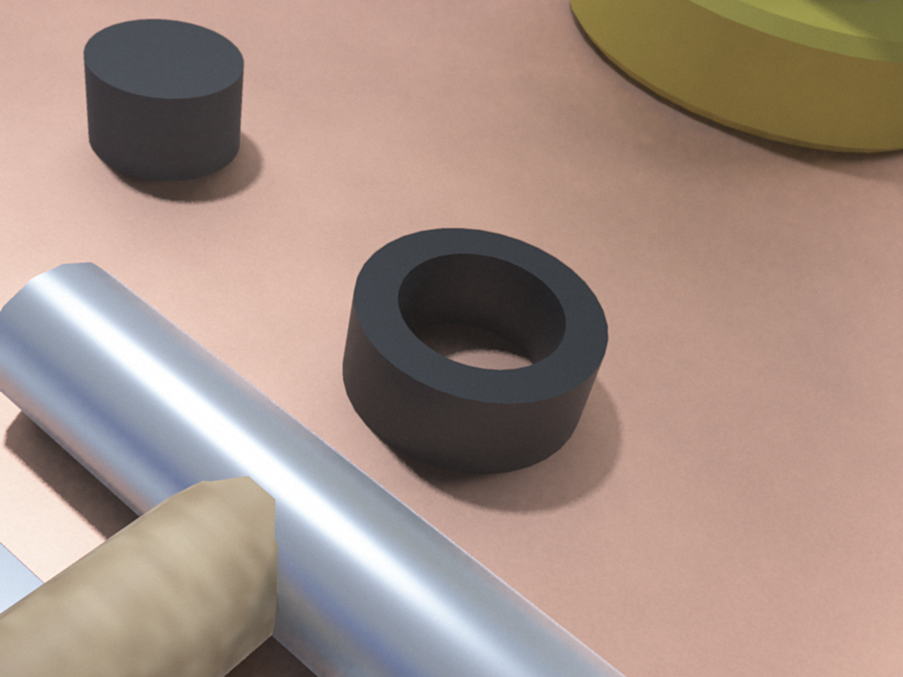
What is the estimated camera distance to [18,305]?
169 millimetres

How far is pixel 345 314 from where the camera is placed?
0.713 feet

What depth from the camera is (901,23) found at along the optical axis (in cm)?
29.2

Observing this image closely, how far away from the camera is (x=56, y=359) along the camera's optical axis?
0.164m

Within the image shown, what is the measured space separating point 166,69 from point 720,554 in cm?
15.4

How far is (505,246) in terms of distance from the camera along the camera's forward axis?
0.212m

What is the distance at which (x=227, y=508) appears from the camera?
0.147 metres

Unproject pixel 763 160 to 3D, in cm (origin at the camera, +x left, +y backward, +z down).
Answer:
(-8.7, -29.4, -4.9)

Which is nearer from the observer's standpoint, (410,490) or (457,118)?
(410,490)

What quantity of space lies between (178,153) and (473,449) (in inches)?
3.94

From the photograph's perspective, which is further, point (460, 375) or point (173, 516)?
point (460, 375)

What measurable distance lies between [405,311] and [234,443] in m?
0.064

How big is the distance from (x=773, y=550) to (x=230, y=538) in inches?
4.01

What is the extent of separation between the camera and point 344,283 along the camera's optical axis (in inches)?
8.84

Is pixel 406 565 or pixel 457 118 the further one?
pixel 457 118

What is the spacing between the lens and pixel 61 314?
0.167m

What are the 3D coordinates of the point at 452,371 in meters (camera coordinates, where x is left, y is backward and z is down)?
(0.000, -0.183, 0.006)
